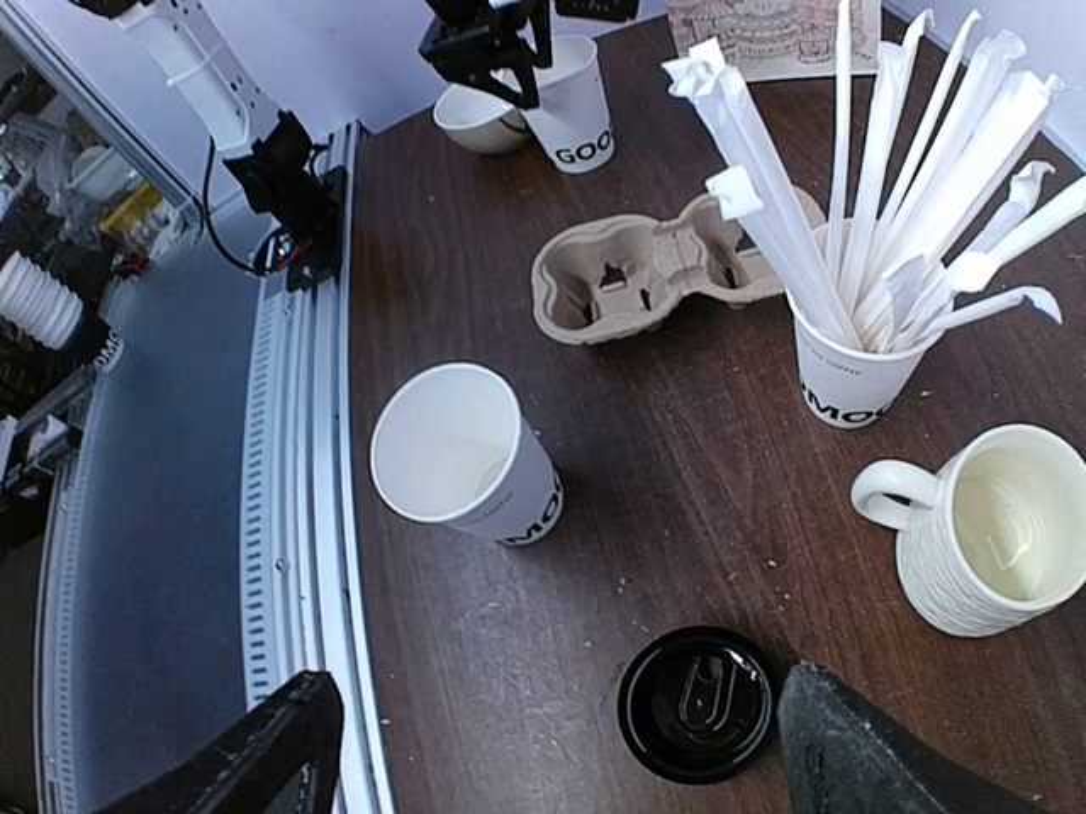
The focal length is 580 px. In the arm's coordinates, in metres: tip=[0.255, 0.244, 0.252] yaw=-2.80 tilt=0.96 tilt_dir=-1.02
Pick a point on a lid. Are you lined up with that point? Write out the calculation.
Lid: at (696, 694)
Where the gripper would land if it went straight down: (682, 699)
Error right in the image ≈ 0.007 m
Error up in the image ≈ 0.003 m
Image right, in the arm's axes = (cos(yaw), sin(yaw)) = (cos(-2.80), sin(-2.80)) = (-0.942, -0.335)
Image up, in the arm's axes = (-sin(yaw), cos(yaw)) = (0.335, -0.942)
Move = error right × image right + error up × image up = 0.007 × (-0.942, -0.335) + 0.003 × (0.335, -0.942) = (-0.006, -0.005) m
Goal = tip + move = (0.255, 0.244) + (-0.006, -0.005) = (0.249, 0.239) m
Length of the move = √((-0.006)² + (-0.005)²) = 0.008 m
Lined up (within 0.02 m)? 0.008 < 0.02, so yes
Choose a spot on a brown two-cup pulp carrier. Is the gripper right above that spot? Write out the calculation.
Brown two-cup pulp carrier: at (613, 275)
Where the gripper would land if it went straight down: (682, 699)
Error right in the image ≈ -0.022 m
Error up in the image ≈ 0.303 m
Image right, in the arm's axes = (cos(yaw), sin(yaw)) = (cos(-2.80), sin(-2.80)) = (-0.942, -0.335)
Image up, in the arm's axes = (-sin(yaw), cos(yaw)) = (0.335, -0.942)
Move = error right × image right + error up × image up = -0.022 × (-0.942, -0.335) + 0.303 × (0.335, -0.942) = (0.122, -0.278) m
Goal = tip + move = (0.255, 0.244) + (0.122, -0.278) = (0.377, -0.034) m
Length of the move = √(0.122² + (-0.278)²) = 0.304 m
Lined up (within 0.02 m)? 0.304 ≥ 0.02, so no
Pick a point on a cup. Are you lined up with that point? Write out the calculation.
Cup: at (990, 526)
Where the gripper would land if it went straight down: (682, 699)
Error right in the image ≈ 0.196 m
Error up in the image ≈ 0.069 m
Image right, in the arm's axes = (cos(yaw), sin(yaw)) = (cos(-2.80), sin(-2.80)) = (-0.942, -0.335)
Image up, in the arm's axes = (-sin(yaw), cos(yaw)) = (0.335, -0.942)
Move = error right × image right + error up × image up = 0.196 × (-0.942, -0.335) + 0.069 × (0.335, -0.942) = (-0.162, -0.131) m
Goal = tip + move = (0.255, 0.244) + (-0.162, -0.131) = (0.093, 0.113) m
Length of the move = √((-0.162)² + (-0.131)²) = 0.208 m
Lined up (within 0.02 m)? 0.208 ≥ 0.02, so no
